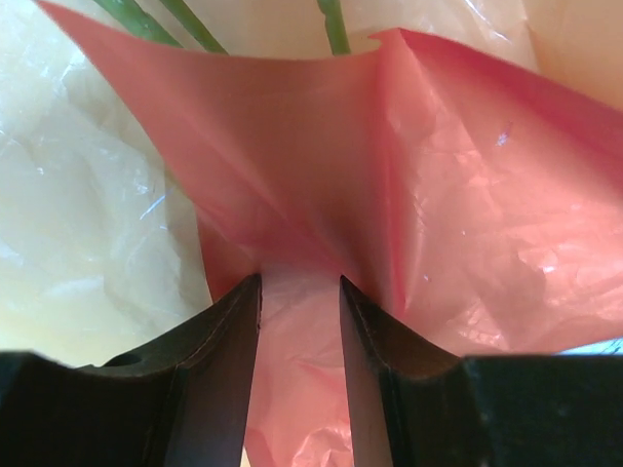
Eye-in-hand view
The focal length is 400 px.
pixel 299,453 depth value ... 7 inches.
camera range to pixel 295,228 ... 6 inches.
nearest pick (pixel 587,186, pixel 60,75) ... Pixel 60,75.
pixel 370,324 depth estimate ... 4 inches.
pixel 85,1 distance from viewpoint ... 4 inches.
